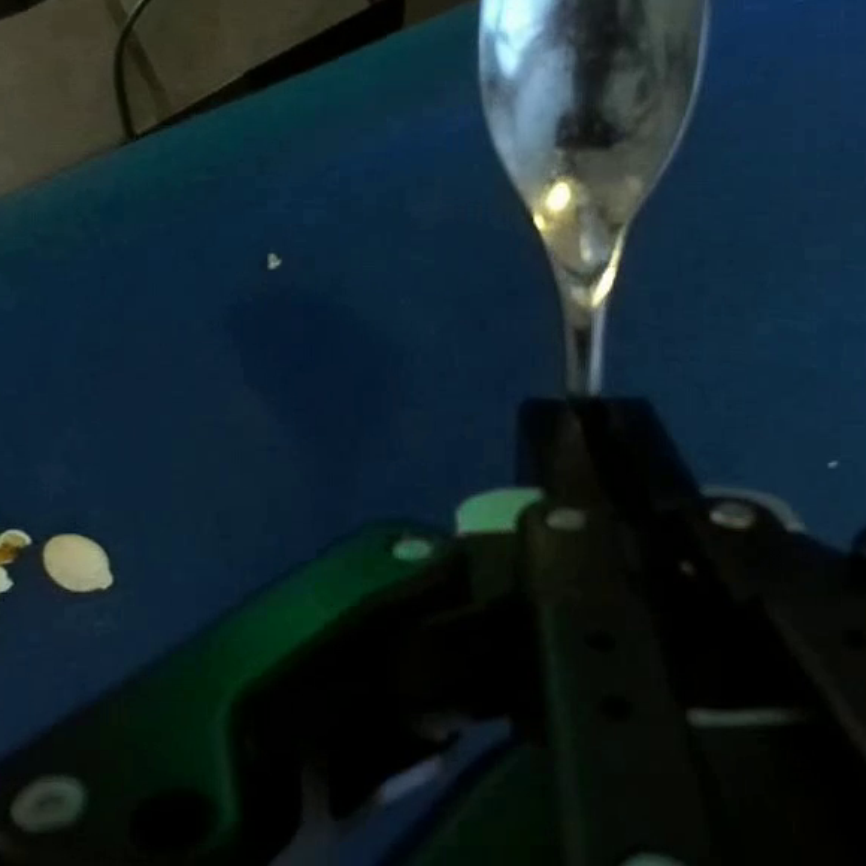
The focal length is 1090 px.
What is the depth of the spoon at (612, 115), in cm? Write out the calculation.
Physical span ≈ 3.2 cm
Edges: (484, 115), (692, 115)
Span in the image = 692 − 484 = 208 px
Distance from the camera = focal length × physical span / span in the image = 1090 × 3.2 / 208 = 16.8 cm
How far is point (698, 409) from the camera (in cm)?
27.3
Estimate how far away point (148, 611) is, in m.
0.269
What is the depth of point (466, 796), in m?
0.089
